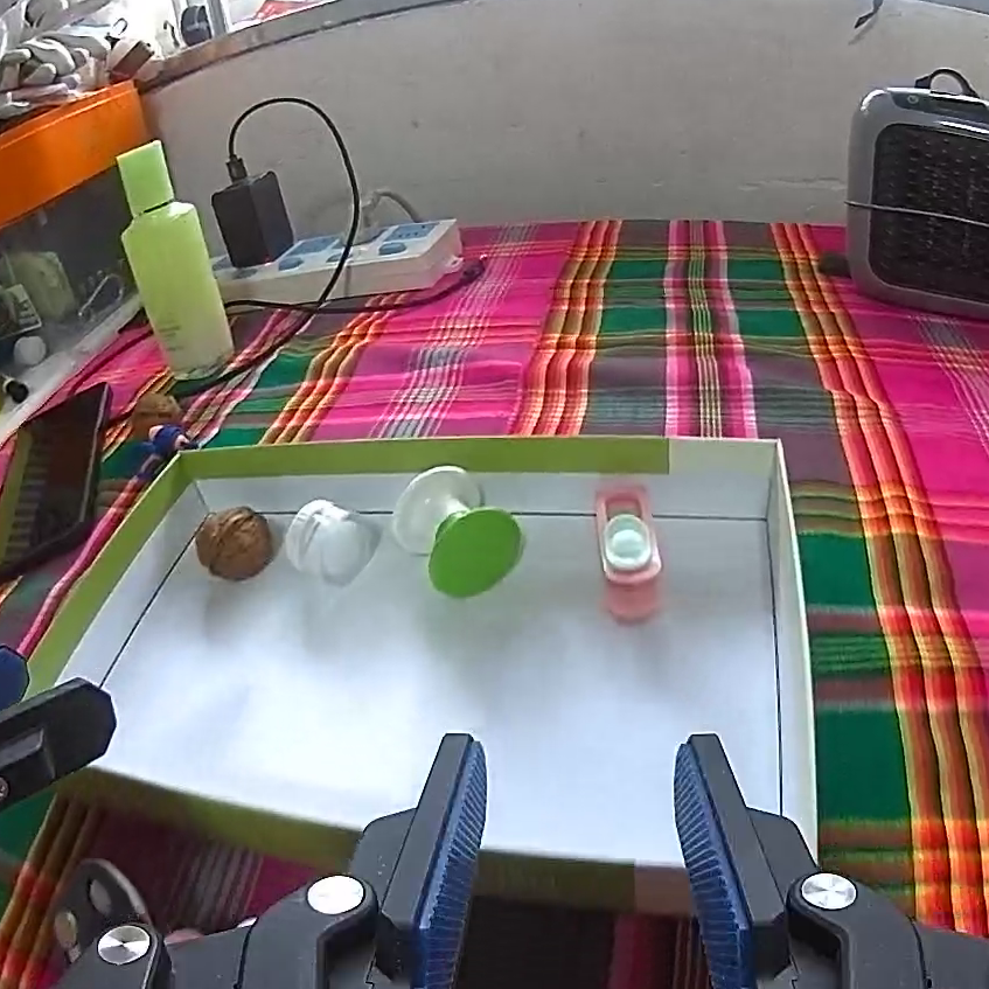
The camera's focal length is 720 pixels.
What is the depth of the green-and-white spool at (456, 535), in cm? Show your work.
Actual size ≈ 4.4 cm
Edge pixels: (408, 487), (500, 578)
Size in the image = √((500 - 408)² + (578 - 487)²) = 129 px
Distance from the camera = focal length × actual size / size in the image = 720 × 4.4 / 129 = 24.6 cm
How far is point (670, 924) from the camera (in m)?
0.161
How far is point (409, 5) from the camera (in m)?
0.455
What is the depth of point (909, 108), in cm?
29.3
